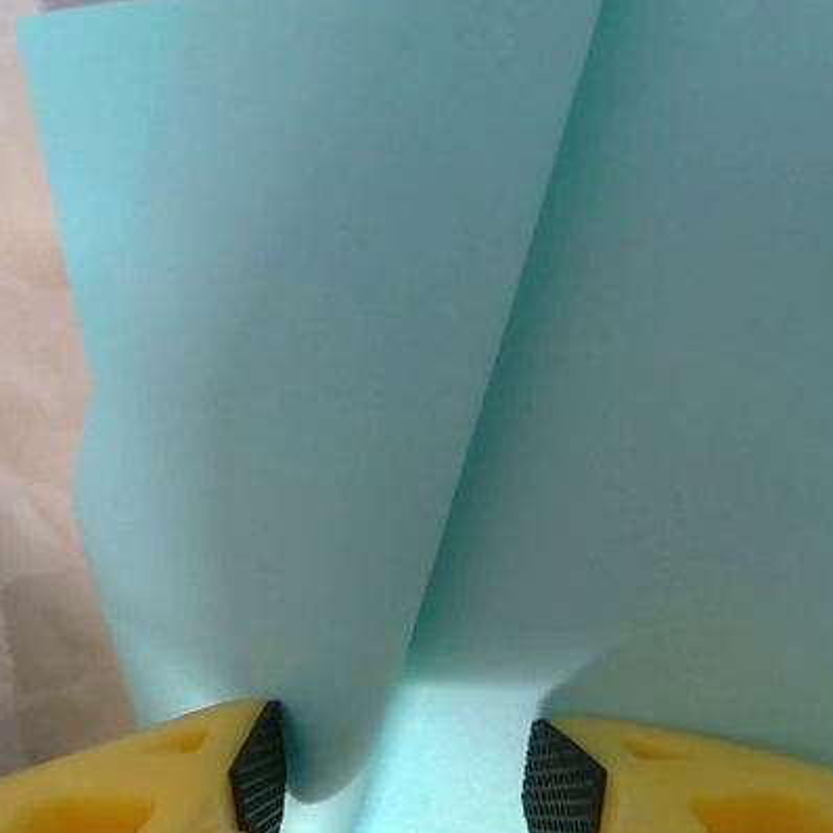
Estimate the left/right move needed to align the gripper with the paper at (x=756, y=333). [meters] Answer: Something like 0.026 m right.
